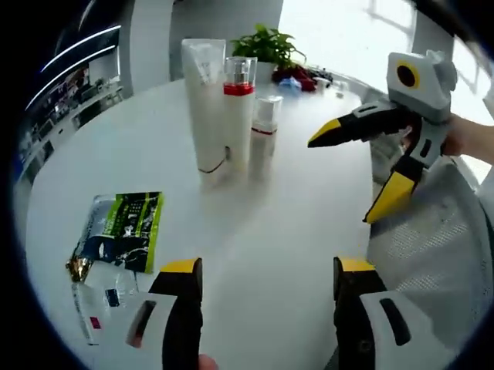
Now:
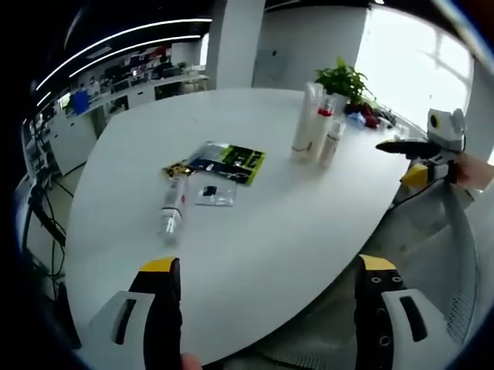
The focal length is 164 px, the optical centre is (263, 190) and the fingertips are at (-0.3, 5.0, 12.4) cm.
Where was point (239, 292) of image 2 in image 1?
out of view
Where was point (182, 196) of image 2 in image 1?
[92, 320]
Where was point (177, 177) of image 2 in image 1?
[75, 285]
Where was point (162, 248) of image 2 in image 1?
out of view
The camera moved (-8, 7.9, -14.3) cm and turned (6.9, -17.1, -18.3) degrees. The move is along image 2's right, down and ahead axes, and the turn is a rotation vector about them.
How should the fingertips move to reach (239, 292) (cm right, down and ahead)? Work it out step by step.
Match in image 1: out of view, so can't triangulate
Depth by eye ≈ 16.5 cm
Right of the camera ≈ -2.8 cm
Down from the camera ≈ 12.2 cm
From the fingertips = (right, down, depth) - fingertips = (-2.8, 12.2, 16.5) - (-0.3, 5.0, 12.4) = (-2.5, 7.2, 4.1) cm
Is that point where the fingertips would close? no
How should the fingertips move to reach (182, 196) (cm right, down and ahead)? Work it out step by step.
Match in image 1: (92, 320)
Lens distortion: too large to triangulate
Depth by eye ≈ 23.3 cm
Right of the camera ≈ -12.6 cm
Down from the camera ≈ 1.1 cm
From the fingertips = (right, down, depth) - fingertips = (-12.6, 1.1, 23.3) - (-0.3, 5.0, 12.4) = (-12.3, -3.9, 10.9) cm
Is that point where the fingertips would close? no
